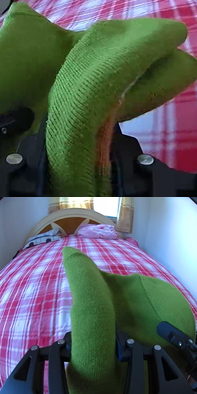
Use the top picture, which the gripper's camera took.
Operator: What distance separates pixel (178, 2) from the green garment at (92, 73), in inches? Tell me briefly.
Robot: distance from pixel (178, 2) to the green garment at (92, 73) is roughly 17.2 in
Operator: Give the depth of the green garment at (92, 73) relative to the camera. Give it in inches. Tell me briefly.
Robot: The green garment at (92, 73) lies at roughly 3.6 in from the camera.
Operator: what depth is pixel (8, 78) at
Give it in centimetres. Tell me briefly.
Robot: The distance between the lens and pixel (8, 78) is 15.7 cm.
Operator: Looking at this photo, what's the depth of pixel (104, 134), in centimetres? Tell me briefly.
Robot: The distance from the camera to pixel (104, 134) is 8.8 cm.
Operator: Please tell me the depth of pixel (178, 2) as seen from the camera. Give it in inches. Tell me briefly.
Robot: In camera coordinates, pixel (178, 2) has a depth of 16.8 in.
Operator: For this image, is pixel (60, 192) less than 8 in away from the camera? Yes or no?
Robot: yes
